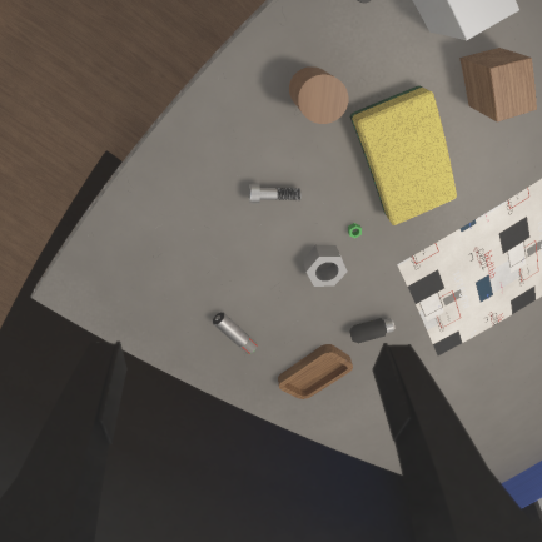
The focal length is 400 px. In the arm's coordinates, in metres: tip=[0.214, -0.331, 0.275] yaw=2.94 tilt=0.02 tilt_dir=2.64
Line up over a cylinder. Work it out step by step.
Cylinder: pixel (318, 95)
Spot straight below the gripper: (227, 108)
Error right in the image ≈ 0.065 m
Error up in the image ≈ 0.025 m
Image right, in the arm's axes = (cos(yaw), sin(yaw)) = (cos(2.94), sin(2.94)) = (-0.980, 0.200)
Image up, in the arm's axes = (-sin(yaw), cos(yaw)) = (-0.200, -0.980)
Move = error right × image right + error up × image up = 0.065 × (-0.980, 0.200) + 0.025 × (-0.200, -0.980) = (-0.069, -0.011) m
New position = tip + move = (0.214, -0.331) + (-0.069, -0.011) = (0.145, -0.342) m
Distance to move = √((-0.069)² + (-0.011)²) = 0.070 m
Lined up before the move (within 0.02 m)? 0.070 ≥ 0.02, so no
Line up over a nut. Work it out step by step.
Nut: pixel (354, 233)
Spot straight below the gripper: (227, 108)
Error right in the image ≈ 0.133 m
Error up in the image ≈ -0.120 m
Image right, in the arm's axes = (cos(yaw), sin(yaw)) = (cos(2.94), sin(2.94)) = (-0.980, 0.200)
Image up, in the arm's axes = (-sin(yaw), cos(yaw)) = (-0.200, -0.980)
Move = error right × image right + error up × image up = 0.133 × (-0.980, 0.200) + (-0.120) × (-0.200, -0.980) = (-0.106, 0.144) m
New position = tip + move = (0.214, -0.331) + (-0.106, 0.144) = (0.108, -0.187) m
Distance to move = √((-0.106)² + 0.144²) = 0.179 m
Lined up before the move (within 0.02 m)? 0.179 ≥ 0.02, so no
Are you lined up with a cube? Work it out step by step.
Cube: pixel (500, 83)
Spot straight below the gripper: (227, 108)
Error right in the image ≈ 0.219 m
Error up in the image ≈ 0.062 m
Image right, in the arm's axes = (cos(yaw), sin(yaw)) = (cos(2.94), sin(2.94)) = (-0.980, 0.200)
Image up, in the arm's axes = (-sin(yaw), cos(yaw)) = (-0.200, -0.980)
Move = error right × image right + error up × image up = 0.219 × (-0.980, 0.200) + 0.062 × (-0.200, -0.980) = (-0.227, -0.017) m
New position = tip + move = (0.214, -0.331) + (-0.227, -0.017) = (-0.013, -0.348) m
Distance to move = √((-0.227)² + (-0.017)²) = 0.228 m
Lined up (within 0.02 m)? 0.228 ≥ 0.02, so no
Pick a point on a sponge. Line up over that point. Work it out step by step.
Sponge: pixel (406, 153)
Spot straight below the gripper: (227, 108)
Error right in the image ≈ 0.155 m
Error up in the image ≈ -0.021 m
Image right, in the arm's axes = (cos(yaw), sin(yaw)) = (cos(2.94), sin(2.94)) = (-0.980, 0.200)
Image up, in the arm's axes = (-sin(yaw), cos(yaw)) = (-0.200, -0.980)
Move = error right × image right + error up × image up = 0.155 × (-0.980, 0.200) + (-0.021) × (-0.200, -0.980) = (-0.148, 0.052) m
New position = tip + move = (0.214, -0.331) + (-0.148, 0.052) = (0.066, -0.279) m
Distance to move = √((-0.148)² + 0.052²) = 0.157 m
Lined up before the move (within 0.02 m)? 0.157 ≥ 0.02, so no
